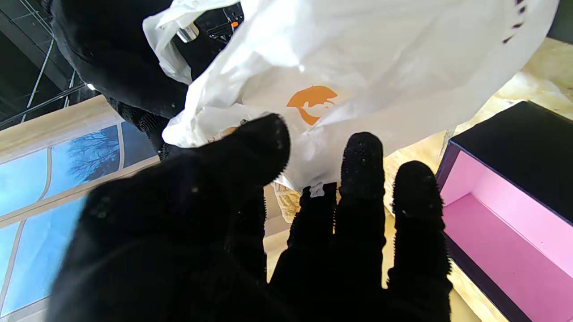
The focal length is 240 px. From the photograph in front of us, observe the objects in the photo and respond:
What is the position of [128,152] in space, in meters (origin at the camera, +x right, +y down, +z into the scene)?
(-0.485, -0.039, 0.757)

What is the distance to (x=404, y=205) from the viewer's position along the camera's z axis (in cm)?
11.0

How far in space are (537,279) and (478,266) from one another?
4.4 cm

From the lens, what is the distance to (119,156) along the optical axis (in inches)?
29.71

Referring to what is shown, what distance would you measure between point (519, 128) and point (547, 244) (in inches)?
5.13

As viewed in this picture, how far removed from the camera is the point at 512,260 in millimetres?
225

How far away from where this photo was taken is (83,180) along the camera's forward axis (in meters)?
0.712

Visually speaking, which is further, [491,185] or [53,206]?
[53,206]

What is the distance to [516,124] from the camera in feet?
0.575

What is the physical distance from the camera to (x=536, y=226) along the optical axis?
0.723 ft

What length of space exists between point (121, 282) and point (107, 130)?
101.5 cm

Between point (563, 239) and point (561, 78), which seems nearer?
point (561, 78)

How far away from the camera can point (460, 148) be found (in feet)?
0.571

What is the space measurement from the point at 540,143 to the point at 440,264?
0.133 metres

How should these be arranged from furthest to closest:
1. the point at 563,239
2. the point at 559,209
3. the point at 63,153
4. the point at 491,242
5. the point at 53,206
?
the point at 63,153 > the point at 53,206 > the point at 491,242 > the point at 563,239 > the point at 559,209

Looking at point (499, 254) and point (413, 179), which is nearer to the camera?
point (413, 179)

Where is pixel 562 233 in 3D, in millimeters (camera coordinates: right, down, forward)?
(236, 58, 202)

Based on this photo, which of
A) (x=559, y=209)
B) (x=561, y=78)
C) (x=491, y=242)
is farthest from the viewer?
(x=491, y=242)

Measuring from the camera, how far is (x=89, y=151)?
2.609ft

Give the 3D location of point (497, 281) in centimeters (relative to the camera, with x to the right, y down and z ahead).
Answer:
(19.1, 10.4, 21.6)

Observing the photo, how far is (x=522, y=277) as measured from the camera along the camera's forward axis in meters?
0.214

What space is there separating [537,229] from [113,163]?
3.006ft

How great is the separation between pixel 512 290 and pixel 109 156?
36.98 inches
